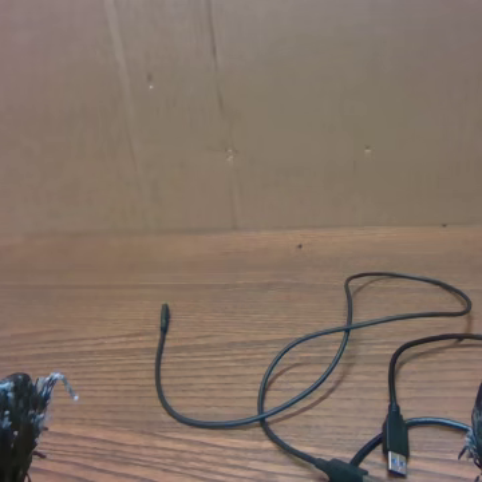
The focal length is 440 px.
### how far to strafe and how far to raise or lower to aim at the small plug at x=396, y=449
right 86 mm, down 170 mm

